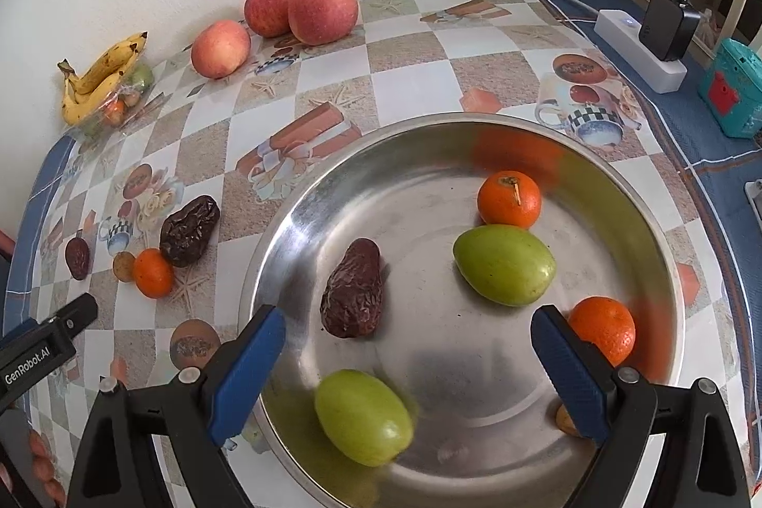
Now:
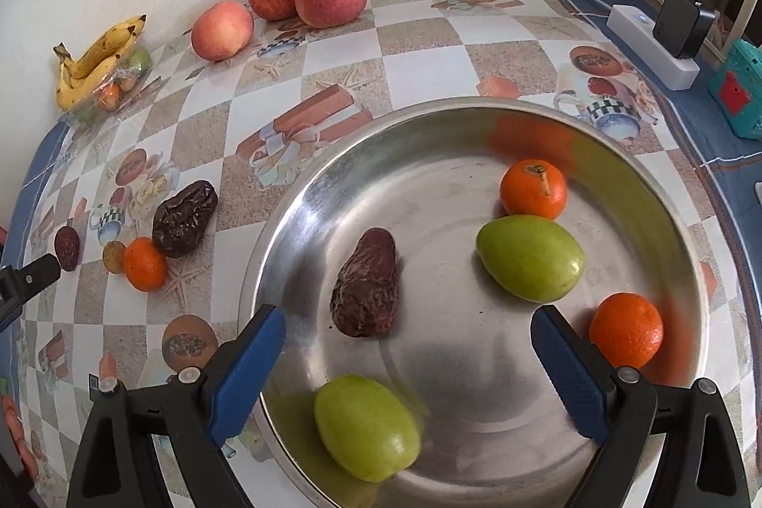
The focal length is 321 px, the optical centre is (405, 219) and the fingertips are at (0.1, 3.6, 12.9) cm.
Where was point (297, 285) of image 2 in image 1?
[290, 292]
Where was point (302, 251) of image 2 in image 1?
[295, 261]
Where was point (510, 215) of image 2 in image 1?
[486, 225]
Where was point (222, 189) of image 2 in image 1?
[223, 203]
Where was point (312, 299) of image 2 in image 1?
[304, 304]
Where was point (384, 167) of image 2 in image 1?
[369, 182]
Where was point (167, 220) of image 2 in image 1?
[173, 233]
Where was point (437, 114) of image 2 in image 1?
[417, 131]
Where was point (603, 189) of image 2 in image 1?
[580, 196]
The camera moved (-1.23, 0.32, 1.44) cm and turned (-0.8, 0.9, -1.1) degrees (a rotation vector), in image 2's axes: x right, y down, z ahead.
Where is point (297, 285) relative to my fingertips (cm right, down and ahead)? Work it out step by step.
In image 1: (290, 292)
Lens distortion: too large to triangulate
Depth by eye ≈ 15.5 cm
Right of the camera ≈ -5.6 cm
Down from the camera ≈ 3.4 cm
From the fingertips = (right, down, depth) - fingertips = (-5.6, 3.4, 15.5) - (0.1, 3.6, 12.9) = (-5.7, -0.2, 2.6) cm
Between the fingers? no
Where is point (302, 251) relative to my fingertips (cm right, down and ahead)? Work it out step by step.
In image 1: (295, 261)
Lens distortion: too large to triangulate
Depth by eye ≈ 16.0 cm
Right of the camera ≈ -5.4 cm
Down from the camera ≈ 1.6 cm
From the fingertips = (right, down, depth) - fingertips = (-5.4, 1.6, 16.0) - (0.1, 3.6, 12.9) = (-5.5, -2.0, 3.1) cm
Between the fingers? no
